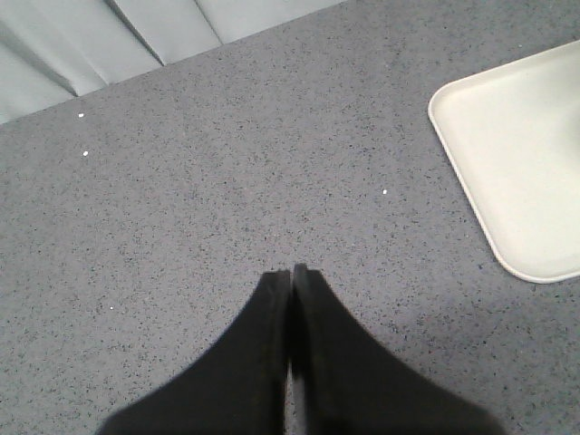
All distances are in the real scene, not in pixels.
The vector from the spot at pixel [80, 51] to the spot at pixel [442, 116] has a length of 0.469 meters.
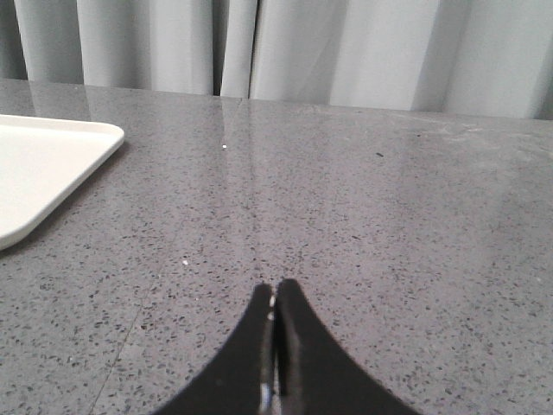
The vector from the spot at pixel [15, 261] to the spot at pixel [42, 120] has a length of 0.225 meters.
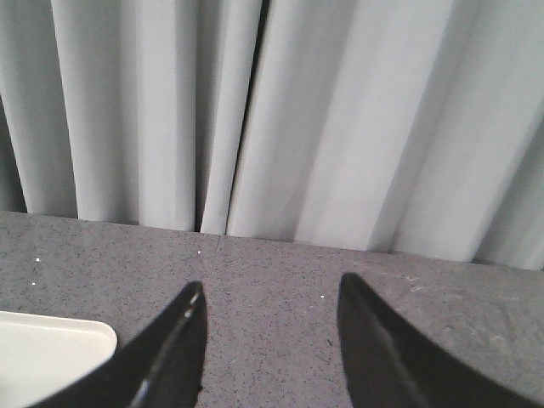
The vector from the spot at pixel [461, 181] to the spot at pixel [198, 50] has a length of 0.429 meters.
